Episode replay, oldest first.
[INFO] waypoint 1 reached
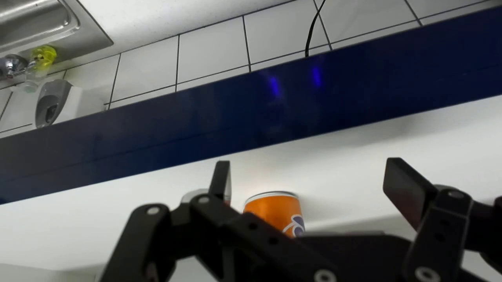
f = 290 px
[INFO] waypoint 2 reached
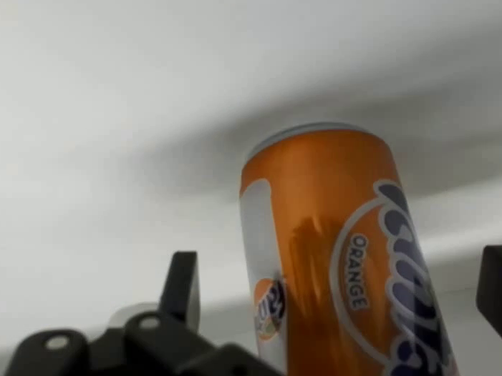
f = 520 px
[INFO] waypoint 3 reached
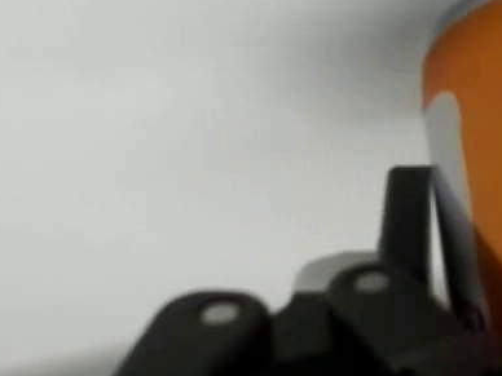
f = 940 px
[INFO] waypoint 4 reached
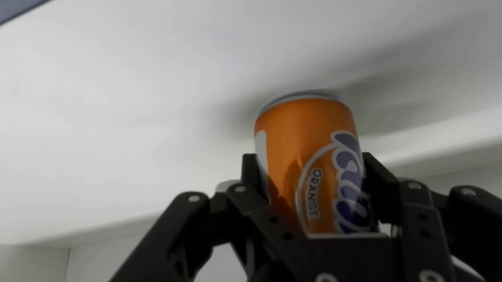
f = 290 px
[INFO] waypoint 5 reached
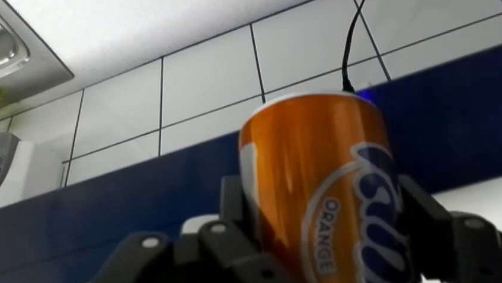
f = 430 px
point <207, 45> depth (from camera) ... 901 mm
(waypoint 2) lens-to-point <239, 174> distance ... 190 mm
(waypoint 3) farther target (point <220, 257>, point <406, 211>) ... point <220, 257>
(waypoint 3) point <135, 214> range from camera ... 226 mm
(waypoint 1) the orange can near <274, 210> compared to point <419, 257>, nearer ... point <419, 257>
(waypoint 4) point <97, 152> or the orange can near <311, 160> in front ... the orange can near <311, 160>
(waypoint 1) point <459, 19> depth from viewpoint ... 204 mm
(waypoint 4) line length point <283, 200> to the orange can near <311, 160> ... 22 mm
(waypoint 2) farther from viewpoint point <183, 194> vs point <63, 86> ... point <183, 194>
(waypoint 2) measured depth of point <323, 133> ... 161 mm
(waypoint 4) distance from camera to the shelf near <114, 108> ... 145 mm
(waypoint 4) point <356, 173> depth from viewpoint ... 135 mm
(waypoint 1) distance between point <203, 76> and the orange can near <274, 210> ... 570 mm
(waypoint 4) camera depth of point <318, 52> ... 125 mm
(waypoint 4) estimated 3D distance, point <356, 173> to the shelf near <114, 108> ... 120 mm
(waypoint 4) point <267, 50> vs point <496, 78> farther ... point <496, 78>
